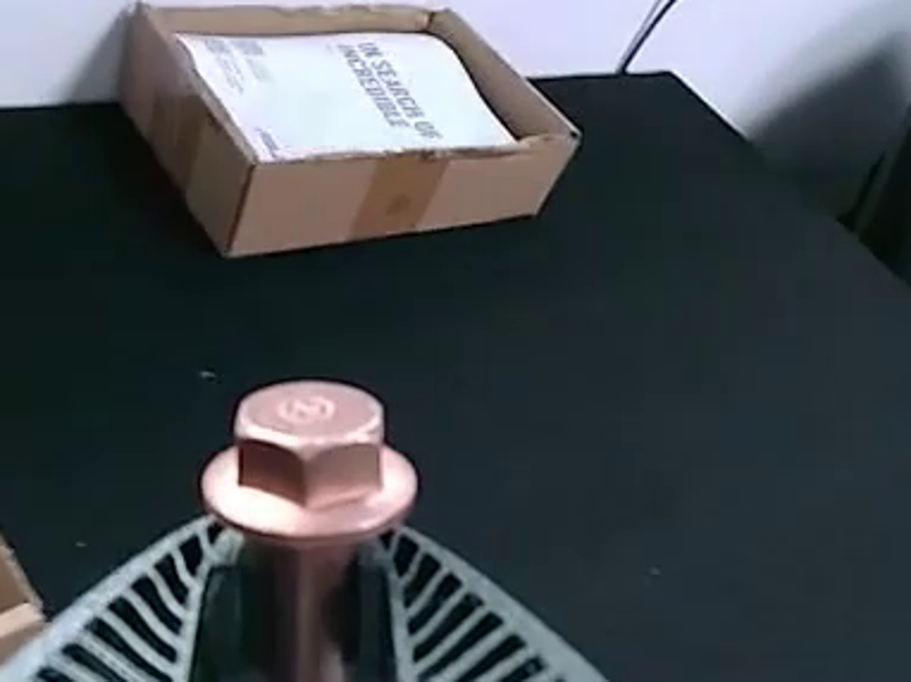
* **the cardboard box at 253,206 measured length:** 210 mm.
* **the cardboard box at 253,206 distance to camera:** 438 mm.
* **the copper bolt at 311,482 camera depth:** 113 mm.
